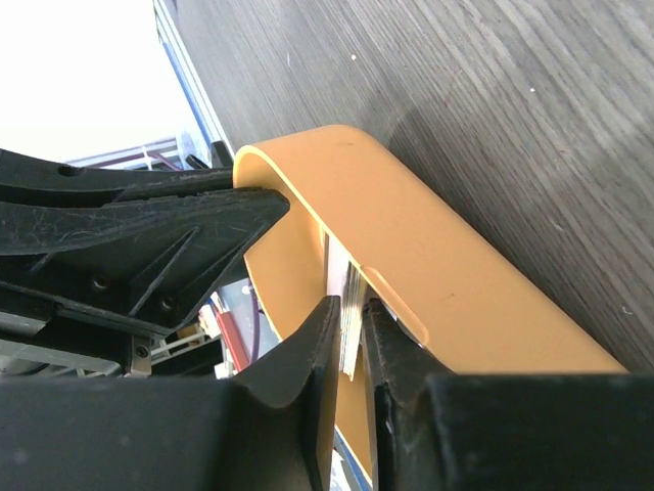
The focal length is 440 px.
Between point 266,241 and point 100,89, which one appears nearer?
point 266,241

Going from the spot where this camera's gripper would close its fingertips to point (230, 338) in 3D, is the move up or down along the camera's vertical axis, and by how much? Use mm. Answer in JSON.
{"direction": "down", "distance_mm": 142}

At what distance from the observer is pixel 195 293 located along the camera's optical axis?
0.201m

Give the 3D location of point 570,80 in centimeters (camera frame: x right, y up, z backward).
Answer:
(5.4, 3.7, -9.5)

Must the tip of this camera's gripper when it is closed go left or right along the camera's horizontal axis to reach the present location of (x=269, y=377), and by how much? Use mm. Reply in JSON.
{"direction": "left", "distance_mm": 18}

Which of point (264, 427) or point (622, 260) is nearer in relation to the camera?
point (264, 427)

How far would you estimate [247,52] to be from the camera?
0.287m

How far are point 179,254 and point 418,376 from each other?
0.425ft

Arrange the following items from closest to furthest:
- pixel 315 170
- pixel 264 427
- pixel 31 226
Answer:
1. pixel 264 427
2. pixel 315 170
3. pixel 31 226

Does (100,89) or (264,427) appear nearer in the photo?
(264,427)

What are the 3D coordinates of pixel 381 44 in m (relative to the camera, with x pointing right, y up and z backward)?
(0.019, 0.071, -0.155)

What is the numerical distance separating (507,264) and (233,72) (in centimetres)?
28.1

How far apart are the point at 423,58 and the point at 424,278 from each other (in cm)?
7.4

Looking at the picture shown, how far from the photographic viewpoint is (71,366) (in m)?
0.183

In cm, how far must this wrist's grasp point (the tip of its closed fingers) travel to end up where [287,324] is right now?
7.2

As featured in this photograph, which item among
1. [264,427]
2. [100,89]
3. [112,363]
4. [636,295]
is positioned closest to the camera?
[264,427]

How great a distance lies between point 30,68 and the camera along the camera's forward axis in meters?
0.538

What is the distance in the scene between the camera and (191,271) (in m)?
0.196

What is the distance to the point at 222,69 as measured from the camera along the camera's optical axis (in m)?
0.354

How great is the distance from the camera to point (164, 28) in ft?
1.693

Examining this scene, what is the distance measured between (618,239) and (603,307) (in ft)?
0.063

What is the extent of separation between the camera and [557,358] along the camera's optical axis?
92 millimetres

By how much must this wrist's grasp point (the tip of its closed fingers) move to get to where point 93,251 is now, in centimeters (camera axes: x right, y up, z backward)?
(-9.6, 1.8, -2.4)

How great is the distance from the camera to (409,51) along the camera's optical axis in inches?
5.60

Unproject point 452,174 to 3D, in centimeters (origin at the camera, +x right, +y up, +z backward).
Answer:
(4.1, 2.3, -14.2)

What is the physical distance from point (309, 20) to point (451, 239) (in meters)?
0.136

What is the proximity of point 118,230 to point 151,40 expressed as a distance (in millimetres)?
498
